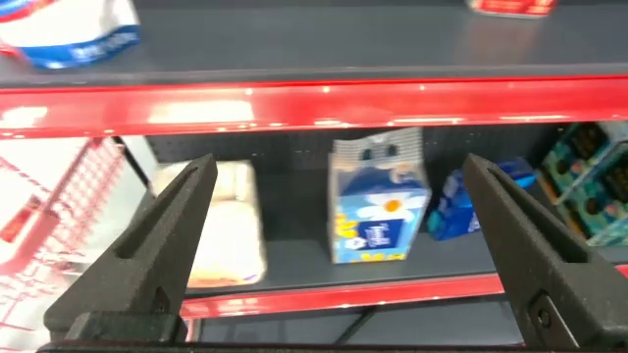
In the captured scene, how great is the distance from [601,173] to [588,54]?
0.361 meters

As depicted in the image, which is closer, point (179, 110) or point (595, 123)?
point (179, 110)

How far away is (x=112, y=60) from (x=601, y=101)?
0.426 m

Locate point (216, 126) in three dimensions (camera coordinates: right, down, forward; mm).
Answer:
(-81, -42, 273)

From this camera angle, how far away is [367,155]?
1.446 feet

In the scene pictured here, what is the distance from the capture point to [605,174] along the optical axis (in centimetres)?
53.0

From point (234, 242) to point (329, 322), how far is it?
48.4cm

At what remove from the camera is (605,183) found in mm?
532

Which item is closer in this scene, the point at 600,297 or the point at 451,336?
the point at 600,297

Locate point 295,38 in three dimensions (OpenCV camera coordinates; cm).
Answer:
(-1.6, -13.2, 30.9)

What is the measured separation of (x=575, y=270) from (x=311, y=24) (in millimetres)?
320

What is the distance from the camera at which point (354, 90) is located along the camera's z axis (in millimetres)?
268

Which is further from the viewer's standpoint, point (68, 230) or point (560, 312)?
point (68, 230)

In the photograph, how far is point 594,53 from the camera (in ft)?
0.946

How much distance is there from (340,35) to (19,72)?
277 millimetres

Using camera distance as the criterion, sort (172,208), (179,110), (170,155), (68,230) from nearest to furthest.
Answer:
(172,208)
(179,110)
(68,230)
(170,155)

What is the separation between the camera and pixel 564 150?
603 millimetres

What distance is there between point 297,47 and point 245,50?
0.047 metres

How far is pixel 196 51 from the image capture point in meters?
0.290

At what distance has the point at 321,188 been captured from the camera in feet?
2.191

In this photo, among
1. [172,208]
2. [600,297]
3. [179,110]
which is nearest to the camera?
[600,297]

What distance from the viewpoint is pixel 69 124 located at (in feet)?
0.880

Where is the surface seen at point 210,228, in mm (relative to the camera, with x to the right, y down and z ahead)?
(-143, 74, 454)
